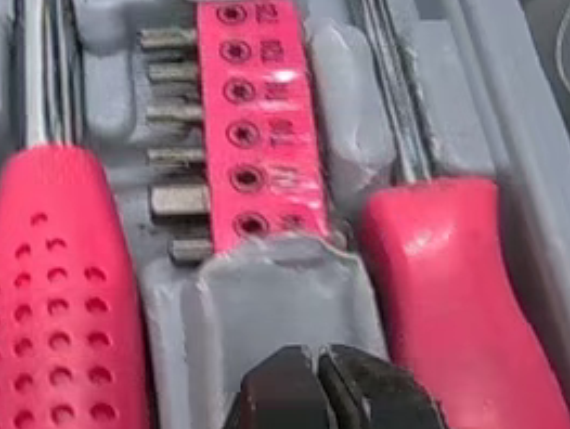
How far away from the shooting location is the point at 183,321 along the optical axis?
0.109 m

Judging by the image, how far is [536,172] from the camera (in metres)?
0.120

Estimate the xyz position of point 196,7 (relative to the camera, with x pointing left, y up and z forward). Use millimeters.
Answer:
(14, 32, 134)

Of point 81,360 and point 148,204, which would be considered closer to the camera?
point 81,360

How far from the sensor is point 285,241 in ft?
0.371

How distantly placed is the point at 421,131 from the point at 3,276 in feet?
0.211

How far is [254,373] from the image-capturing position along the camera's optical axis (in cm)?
8.8

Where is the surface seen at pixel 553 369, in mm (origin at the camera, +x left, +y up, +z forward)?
(-35, -20, 111)

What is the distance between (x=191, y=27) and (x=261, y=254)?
0.045 metres

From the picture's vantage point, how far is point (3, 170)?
117 mm

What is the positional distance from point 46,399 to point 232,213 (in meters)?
0.035

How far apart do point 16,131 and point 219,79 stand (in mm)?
31

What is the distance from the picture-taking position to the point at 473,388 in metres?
0.103

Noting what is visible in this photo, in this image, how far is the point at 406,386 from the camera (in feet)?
0.273

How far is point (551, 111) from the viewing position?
127mm

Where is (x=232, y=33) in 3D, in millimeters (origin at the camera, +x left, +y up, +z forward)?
(8, 27, 132)

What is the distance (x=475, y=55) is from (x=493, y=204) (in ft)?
0.091

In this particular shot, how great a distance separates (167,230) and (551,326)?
5.4 centimetres

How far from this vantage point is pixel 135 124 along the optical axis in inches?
5.17
